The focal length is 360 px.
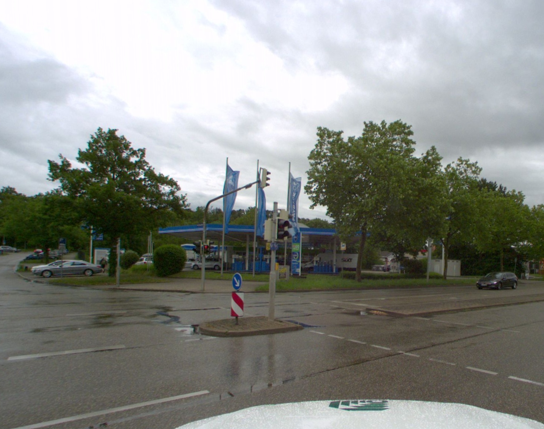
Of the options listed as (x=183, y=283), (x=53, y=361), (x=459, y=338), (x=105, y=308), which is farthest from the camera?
(x=183, y=283)

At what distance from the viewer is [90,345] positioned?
7158mm

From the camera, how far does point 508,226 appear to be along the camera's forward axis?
42.4 m

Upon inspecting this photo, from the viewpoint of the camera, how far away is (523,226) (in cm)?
3730

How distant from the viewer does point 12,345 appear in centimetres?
735

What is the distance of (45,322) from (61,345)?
3.08 m

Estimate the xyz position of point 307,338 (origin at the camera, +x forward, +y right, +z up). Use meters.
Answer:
(7.19, 0.75, -2.53)

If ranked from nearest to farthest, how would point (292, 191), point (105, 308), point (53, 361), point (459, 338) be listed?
point (53, 361) → point (459, 338) → point (105, 308) → point (292, 191)

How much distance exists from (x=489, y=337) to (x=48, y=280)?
31.9 metres

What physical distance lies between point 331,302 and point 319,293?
594cm

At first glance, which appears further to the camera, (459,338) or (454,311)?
(454,311)

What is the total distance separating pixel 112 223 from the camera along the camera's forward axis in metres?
30.3

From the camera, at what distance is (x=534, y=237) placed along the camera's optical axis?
37.4 meters

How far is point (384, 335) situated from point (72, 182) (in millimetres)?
25089

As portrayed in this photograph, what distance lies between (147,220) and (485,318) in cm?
2795

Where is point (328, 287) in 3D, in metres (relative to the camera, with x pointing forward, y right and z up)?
(24.21, 3.95, -4.94)

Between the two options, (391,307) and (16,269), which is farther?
(16,269)

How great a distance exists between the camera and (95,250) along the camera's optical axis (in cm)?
6470

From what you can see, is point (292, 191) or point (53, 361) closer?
point (53, 361)

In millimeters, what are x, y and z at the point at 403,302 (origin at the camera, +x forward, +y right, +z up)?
(14729, 5789, -3798)

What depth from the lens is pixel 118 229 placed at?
101ft

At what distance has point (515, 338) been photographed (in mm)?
6693

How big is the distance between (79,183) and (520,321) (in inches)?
1079
